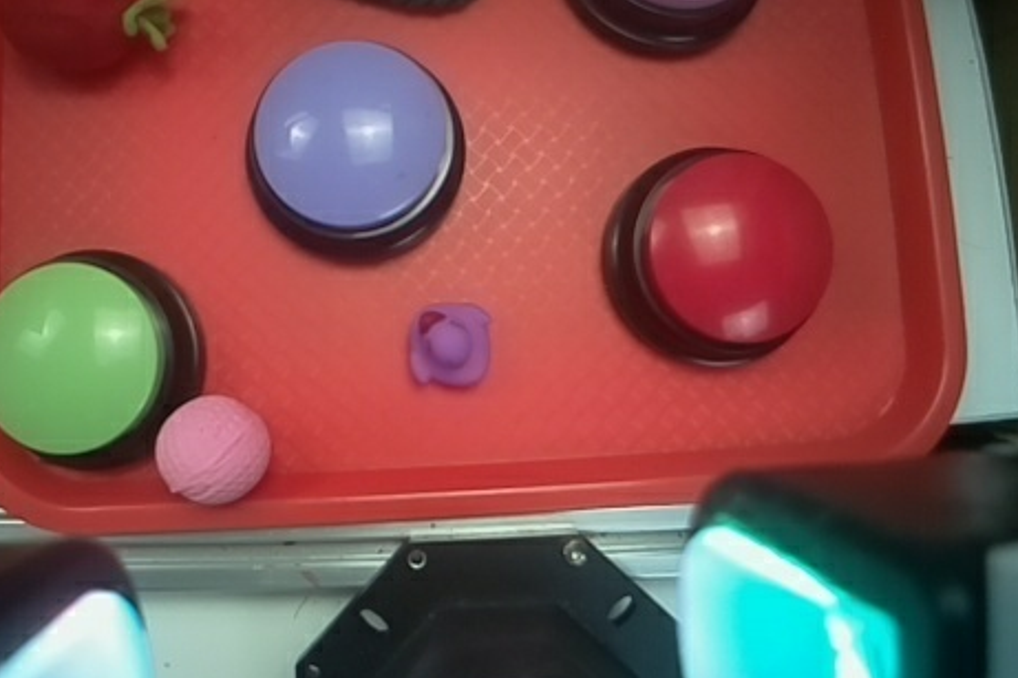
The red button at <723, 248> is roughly 7.4 cm across.
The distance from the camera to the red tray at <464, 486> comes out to 27.6 cm.
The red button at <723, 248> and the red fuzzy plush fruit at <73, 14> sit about 25.3 cm from each other.
